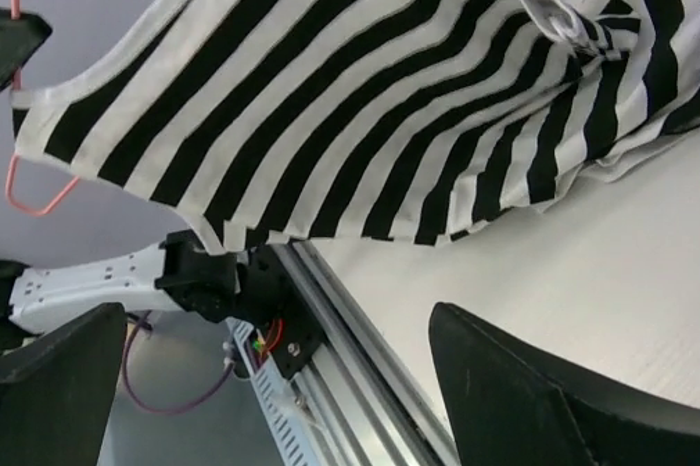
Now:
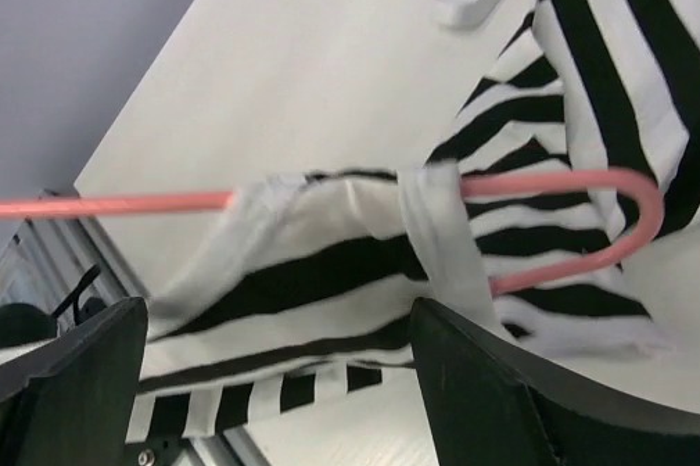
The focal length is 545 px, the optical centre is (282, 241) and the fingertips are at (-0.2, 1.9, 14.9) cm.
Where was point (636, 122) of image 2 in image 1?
[679, 25]
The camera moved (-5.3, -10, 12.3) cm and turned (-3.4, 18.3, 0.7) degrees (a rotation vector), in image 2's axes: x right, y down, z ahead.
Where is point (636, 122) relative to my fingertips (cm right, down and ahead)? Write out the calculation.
Same point in image 1: (679, 25)
Lens distortion: small
With the camera's turn undone = (679, 25) rotated by (3.4, -18.3, -0.7) degrees = (460, 20)
Shift in x = 460 - 636 = -176 px
Pixels from centre = 460 - 282 = 178 px
Depth = (focal length × move right - pixels from centre × move ahead) / shift = (545 × (-5.3) - 178 × 12.3) / (-176) = (-2888.5 - 2189.4) / (-176) = -5077.9 / (-176) = 28.9 cm
Right of the camera ≈ 19.1 cm
Down from the camera ≈ -6.4 cm
Offset = (right, down, depth) - fingertips = (19.1, -6.4, 28.9) - (-0.2, 1.9, 14.9) = (19.3, -8.3, 14.0) cm
Would closing now pinch that exact spot? no
